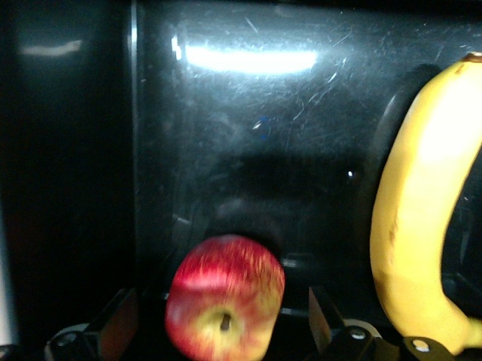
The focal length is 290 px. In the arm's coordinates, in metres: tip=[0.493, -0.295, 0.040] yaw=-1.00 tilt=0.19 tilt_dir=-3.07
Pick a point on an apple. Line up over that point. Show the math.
Apple: at (223, 304)
Going straight down, the gripper lands at: (225, 293)
Offset right in the picture ≈ 0.000 m
Offset up in the picture ≈ 0.002 m
Picture right, in the arm's axes = (cos(yaw), sin(yaw)) = (cos(-1.00), sin(-1.00)) = (0.540, -0.841)
Picture up, in the arm's axes = (-sin(yaw), cos(yaw)) = (0.841, 0.540)
Move = offset right × picture right + offset up × picture up = 0.000 × (0.540, -0.841) + 0.002 × (0.841, 0.540) = (0.002, 0.001) m
Goal = tip + move = (0.493, -0.295) + (0.002, 0.001) = (0.495, -0.294) m
Length of the move = √(0.002² + 0.001²) = 0.002 m
Lined up before the move (within 0.02 m)? 0.002 < 0.02, so yes
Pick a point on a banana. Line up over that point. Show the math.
Banana: at (437, 143)
Going straight down, the gripper lands at: (225, 293)
Offset right in the picture ≈ 0.111 m
Offset up in the picture ≈ 0.082 m
Picture right, in the arm's axes = (cos(yaw), sin(yaw)) = (cos(-1.00), sin(-1.00)) = (0.540, -0.841)
Picture up, in the arm's axes = (-sin(yaw), cos(yaw)) = (0.841, 0.540)
Move = offset right × picture right + offset up × picture up = 0.111 × (0.540, -0.841) + 0.082 × (0.841, 0.540) = (0.129, -0.049) m
Goal = tip + move = (0.493, -0.295) + (0.129, -0.049) = (0.622, -0.344) m
Length of the move = √(0.129² + (-0.049)²) = 0.138 m
Lined up before the move (within 0.02 m)? 0.138 ≥ 0.02, so no
